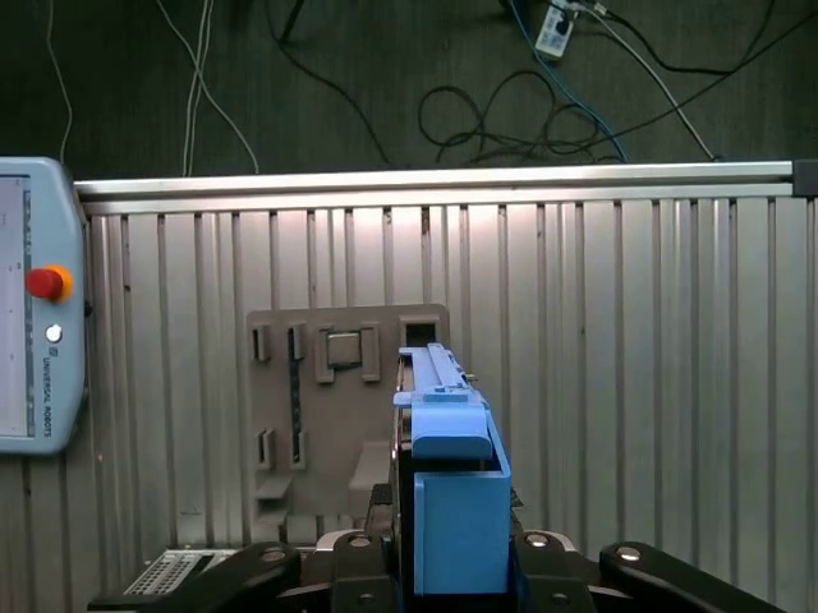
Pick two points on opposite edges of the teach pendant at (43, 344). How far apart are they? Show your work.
Actual size ≈ 29.5 cm
Edges: (43, 157), (43, 454)
Size in pixels = 454 - 157 = 297 px
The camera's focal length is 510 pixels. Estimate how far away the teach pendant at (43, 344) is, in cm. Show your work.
Distance = focal length × actual size / size in pixels = 510 × 29.5 / 297 = 50.7 cm
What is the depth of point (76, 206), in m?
0.502
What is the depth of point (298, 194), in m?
0.532
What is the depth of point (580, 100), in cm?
135.1
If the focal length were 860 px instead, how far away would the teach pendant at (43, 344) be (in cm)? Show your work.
Distance = focal length × actual size / size in pixels = 860 × 29.5 / 297 = 85.4 cm
